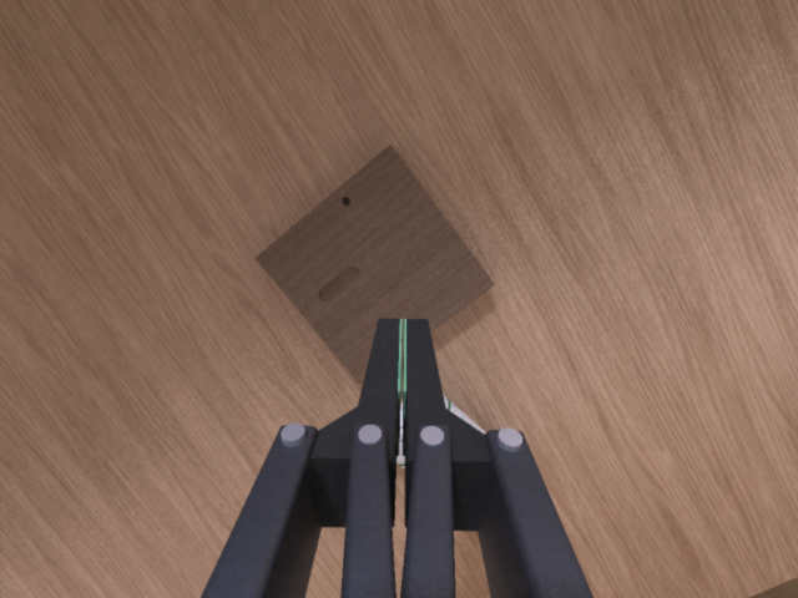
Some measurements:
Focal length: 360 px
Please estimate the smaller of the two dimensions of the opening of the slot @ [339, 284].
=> 1.1 cm
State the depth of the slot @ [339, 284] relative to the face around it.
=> 0.4 cm
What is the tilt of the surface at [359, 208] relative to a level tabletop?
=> 0°
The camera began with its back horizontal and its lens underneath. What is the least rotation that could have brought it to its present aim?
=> 10°
